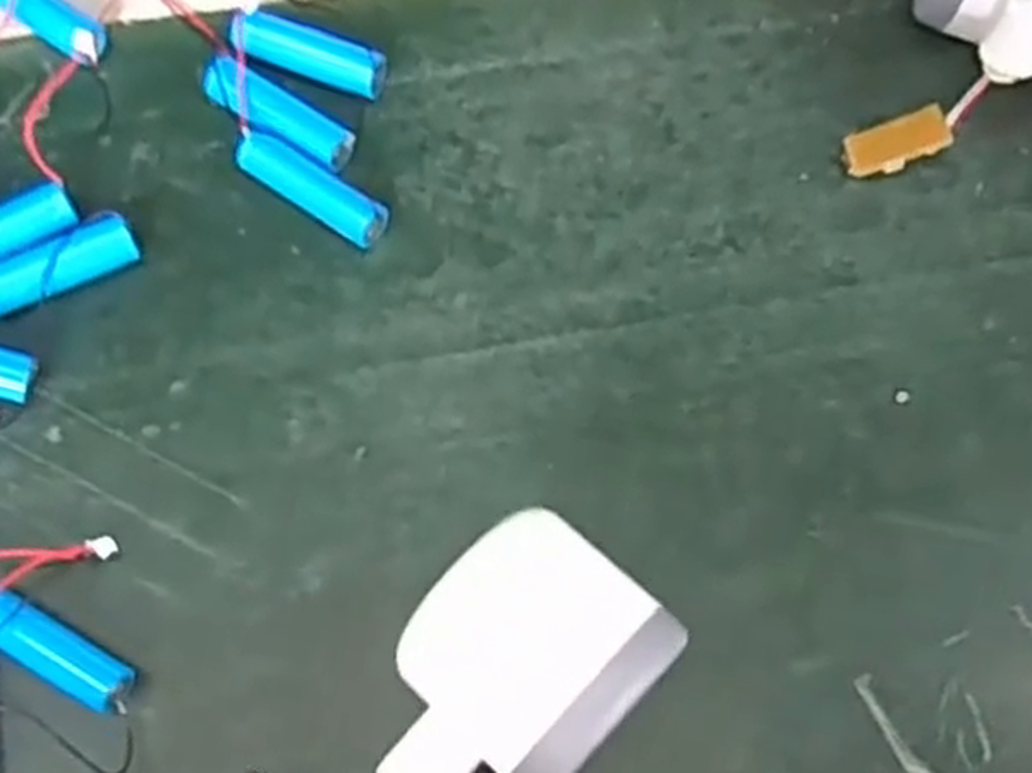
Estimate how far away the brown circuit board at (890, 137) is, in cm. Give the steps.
Edge pixels: (843, 166), (949, 123)
Physical size ≈ 3.7 cm
Size in pixels = √((949 − 843)² + (166 − 123)²) = 114 px
Focal length ≈ 1130 px
Depth = focal length × physical size / size in pixels = 1130 × 3.7 / 114 = 36.7 cm
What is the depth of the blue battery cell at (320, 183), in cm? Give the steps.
Edge pixels: (238, 138), (381, 235)
Physical size ≈ 5.5 cm
Size in pixels = √((381 − 238)² + (235 − 138)²) = 173 px
Depth = focal length × physical size / size in pixels = 1130 × 5.5 / 173 = 35.9 cm
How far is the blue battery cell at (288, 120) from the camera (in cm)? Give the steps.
Edge pixels: (206, 67), (349, 159)
Physical size ≈ 5.5 cm
Size in pixels = √((349 − 206)² + (159 − 67)²) = 170 px
Depth = focal length × physical size / size in pixels = 1130 × 5.5 / 170 = 36.6 cm
